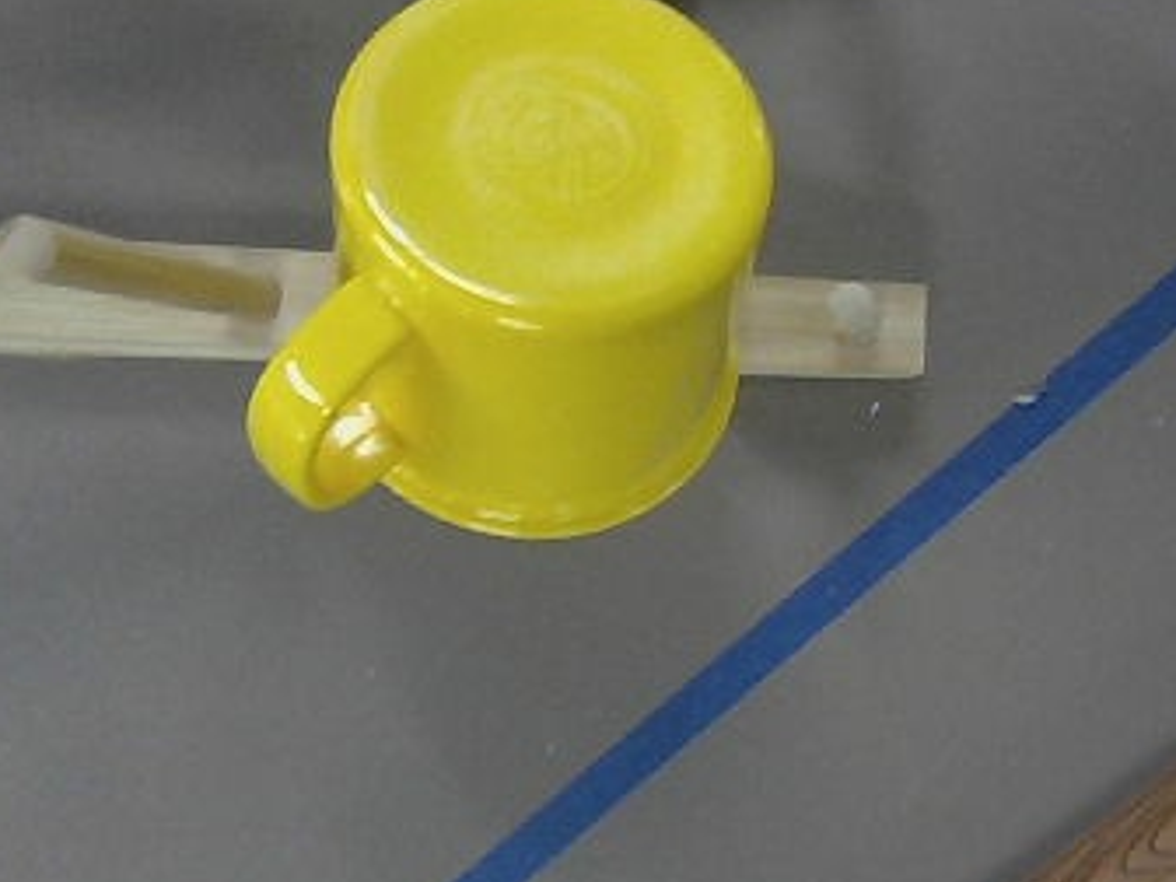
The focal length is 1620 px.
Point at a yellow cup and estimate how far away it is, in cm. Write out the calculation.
Location: (516, 362)
Endpoints: (336, 220), (736, 293)
Size in the image = sqrt((736 - 336)^2 + (293 - 220)^2) = 407 px
Actual size: about 5.9 cm
Depth = focal length * actual size / size in the image = 1620 * 5.9 / 407 = 23.5 cm
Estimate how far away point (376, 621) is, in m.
0.348
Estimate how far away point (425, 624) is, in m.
0.347
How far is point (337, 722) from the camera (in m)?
0.349
